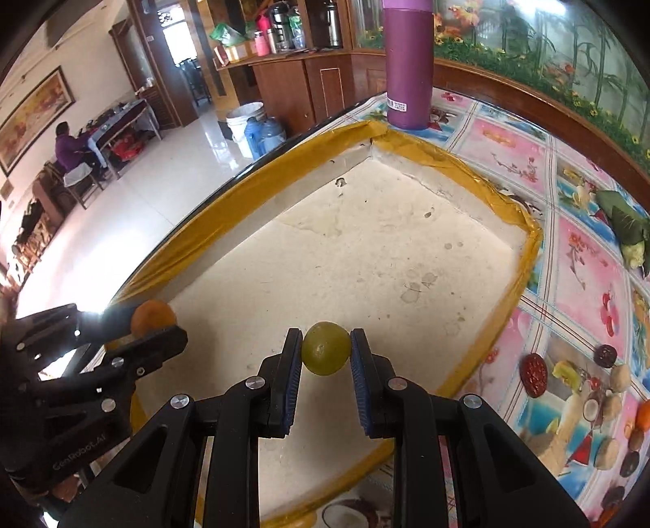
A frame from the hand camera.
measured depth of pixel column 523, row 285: 11.0 centimetres.
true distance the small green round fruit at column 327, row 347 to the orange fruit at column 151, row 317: 10.5 centimetres.
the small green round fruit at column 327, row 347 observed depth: 10.9 centimetres.
